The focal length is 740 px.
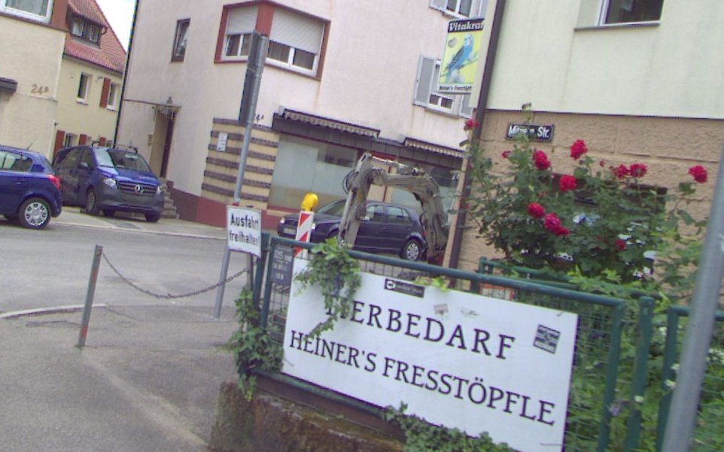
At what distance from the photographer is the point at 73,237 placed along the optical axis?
1336cm

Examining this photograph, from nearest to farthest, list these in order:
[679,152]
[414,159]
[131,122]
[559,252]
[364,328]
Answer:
1. [364,328]
2. [559,252]
3. [679,152]
4. [414,159]
5. [131,122]

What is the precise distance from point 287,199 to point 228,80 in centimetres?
372

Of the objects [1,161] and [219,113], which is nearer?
[1,161]

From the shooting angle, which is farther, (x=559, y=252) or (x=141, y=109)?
(x=141, y=109)

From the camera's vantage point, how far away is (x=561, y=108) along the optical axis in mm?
8172

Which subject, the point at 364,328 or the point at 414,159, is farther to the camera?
the point at 414,159

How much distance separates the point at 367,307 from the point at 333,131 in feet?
59.3

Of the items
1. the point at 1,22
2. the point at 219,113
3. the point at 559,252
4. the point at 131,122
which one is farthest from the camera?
the point at 131,122

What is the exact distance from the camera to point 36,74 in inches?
636

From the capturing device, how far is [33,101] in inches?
637

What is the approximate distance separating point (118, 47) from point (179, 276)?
29.1 metres

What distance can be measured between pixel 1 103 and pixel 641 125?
13.7 metres

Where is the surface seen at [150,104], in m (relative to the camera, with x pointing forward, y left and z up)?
(22.20, 6.51, 3.60)

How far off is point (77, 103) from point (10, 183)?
21.3 metres

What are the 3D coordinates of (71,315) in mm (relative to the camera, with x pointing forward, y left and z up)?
(7591, 3099, -925)

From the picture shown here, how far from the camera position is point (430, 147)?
24.1 m

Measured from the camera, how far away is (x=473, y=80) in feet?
30.8

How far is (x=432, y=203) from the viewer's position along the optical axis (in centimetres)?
1243

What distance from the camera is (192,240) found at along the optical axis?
1705 centimetres

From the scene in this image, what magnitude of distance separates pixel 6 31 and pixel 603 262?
1467cm

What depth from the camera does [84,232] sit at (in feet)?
47.9

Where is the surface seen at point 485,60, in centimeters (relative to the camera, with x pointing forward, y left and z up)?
(900, -142, 188)
